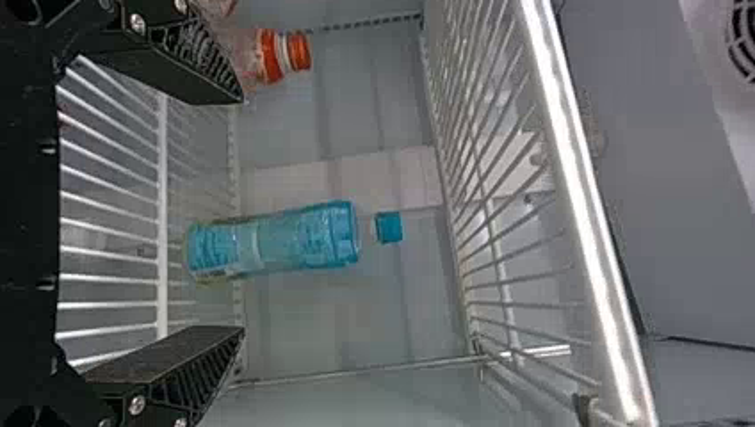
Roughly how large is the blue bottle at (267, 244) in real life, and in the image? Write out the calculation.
Physical size ≈ 16.0 cm
Edge pixels: (186, 258), (356, 230)
Size in pixels = sqrt((356 - 186)^2 + (258 - 230)^2) = 172 px
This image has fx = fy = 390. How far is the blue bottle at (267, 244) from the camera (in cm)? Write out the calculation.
Depth = focal length * physical size / size in pixels = 390 * 16.0 / 172 = 36.3 cm
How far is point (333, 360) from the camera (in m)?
0.486
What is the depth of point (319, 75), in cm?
56.7
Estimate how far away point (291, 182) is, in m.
0.521
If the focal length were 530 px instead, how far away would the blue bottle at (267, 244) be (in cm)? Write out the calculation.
Depth = focal length * physical size / size in pixels = 530 * 16.0 / 172 = 49.3 cm
